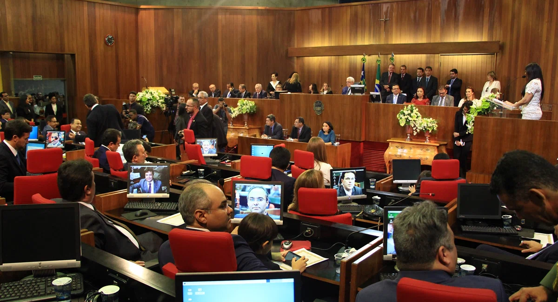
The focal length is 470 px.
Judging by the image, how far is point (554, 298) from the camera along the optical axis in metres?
2.28

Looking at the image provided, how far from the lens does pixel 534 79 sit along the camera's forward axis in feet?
21.9

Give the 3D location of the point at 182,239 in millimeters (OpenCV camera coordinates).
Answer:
(-485, 448, 2381)

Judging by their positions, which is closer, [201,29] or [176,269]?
[176,269]

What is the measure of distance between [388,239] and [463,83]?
367 inches

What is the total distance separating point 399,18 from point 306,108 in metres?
3.86

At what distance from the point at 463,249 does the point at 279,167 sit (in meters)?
2.44

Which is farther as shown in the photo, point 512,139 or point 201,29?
point 201,29

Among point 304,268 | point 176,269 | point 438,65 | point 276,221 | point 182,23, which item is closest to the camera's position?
point 176,269

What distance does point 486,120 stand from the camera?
24.3 feet

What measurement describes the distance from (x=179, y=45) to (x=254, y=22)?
7.67ft

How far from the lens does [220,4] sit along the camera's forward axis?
14.2 meters

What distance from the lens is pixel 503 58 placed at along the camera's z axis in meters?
10.6

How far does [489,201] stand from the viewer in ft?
14.5

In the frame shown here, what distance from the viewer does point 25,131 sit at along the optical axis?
5.08m

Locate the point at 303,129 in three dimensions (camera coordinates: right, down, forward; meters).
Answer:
(0.50, -0.43, 9.52)

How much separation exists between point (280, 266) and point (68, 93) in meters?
11.8

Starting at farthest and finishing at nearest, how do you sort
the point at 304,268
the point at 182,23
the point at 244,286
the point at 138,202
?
the point at 182,23 → the point at 138,202 → the point at 304,268 → the point at 244,286

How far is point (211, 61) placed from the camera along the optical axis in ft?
46.9

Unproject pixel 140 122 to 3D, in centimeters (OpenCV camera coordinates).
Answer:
(-283, -58, 967)

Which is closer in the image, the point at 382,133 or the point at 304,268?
the point at 304,268

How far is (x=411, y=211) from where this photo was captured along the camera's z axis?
204cm

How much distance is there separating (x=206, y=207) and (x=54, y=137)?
6.25 meters
